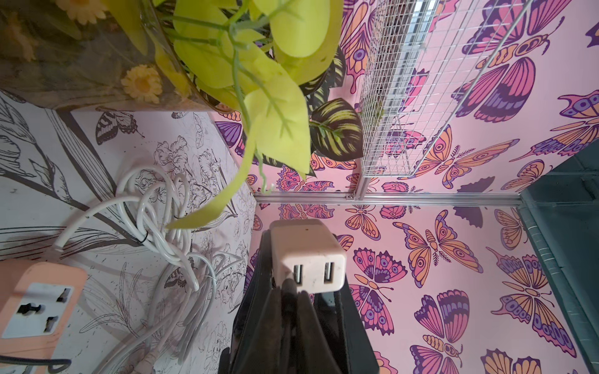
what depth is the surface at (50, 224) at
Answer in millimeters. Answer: Approximately 191 millimeters
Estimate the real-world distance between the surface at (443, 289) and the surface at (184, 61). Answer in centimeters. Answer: Approximately 83.4 centimeters
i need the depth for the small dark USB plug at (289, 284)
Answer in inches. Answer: Approximately 3.8 inches
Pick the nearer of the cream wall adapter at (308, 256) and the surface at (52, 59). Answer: The cream wall adapter at (308, 256)
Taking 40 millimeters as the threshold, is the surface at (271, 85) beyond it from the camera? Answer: Yes
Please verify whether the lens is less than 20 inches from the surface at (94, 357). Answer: Yes
